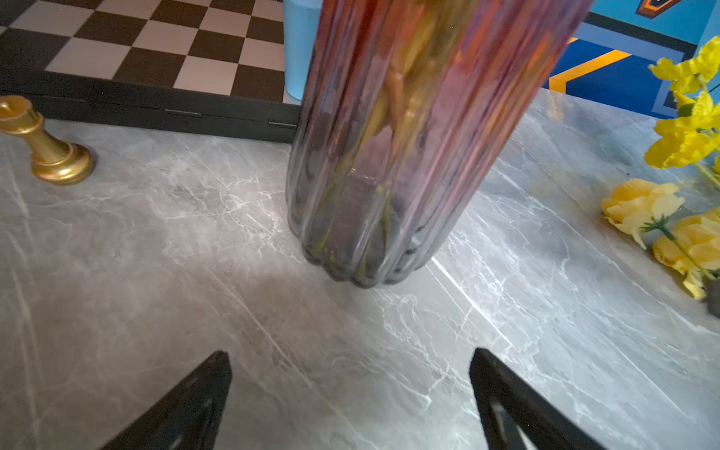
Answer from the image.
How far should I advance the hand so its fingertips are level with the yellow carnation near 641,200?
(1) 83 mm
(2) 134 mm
2
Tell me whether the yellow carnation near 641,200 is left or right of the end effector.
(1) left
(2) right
2
